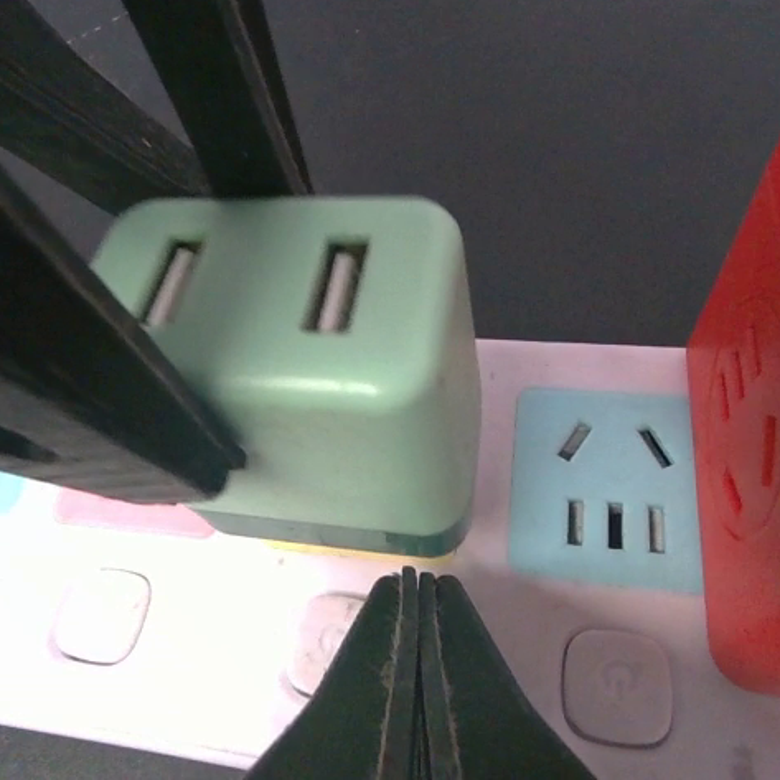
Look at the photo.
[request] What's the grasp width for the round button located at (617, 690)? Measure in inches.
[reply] Approximately 0.6 in.
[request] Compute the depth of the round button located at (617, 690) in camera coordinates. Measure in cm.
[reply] Approximately 9.2 cm.
